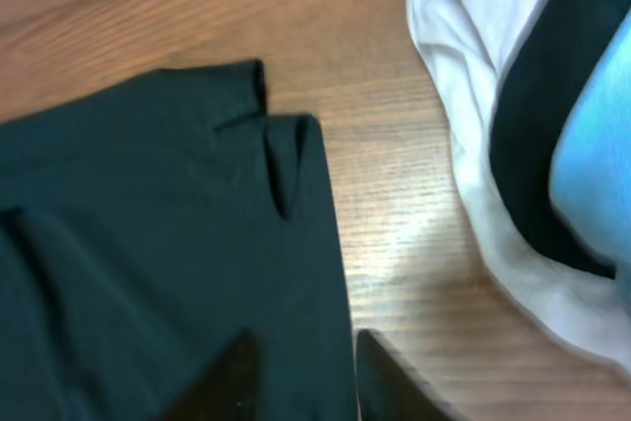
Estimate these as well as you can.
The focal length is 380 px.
The cloth located at <569, 297> is located eleven centimetres from the end effector's fingertips.
Lining up the fingers on the black garment located at <561, 52> means moving them seven centimetres right and seven centimetres up.
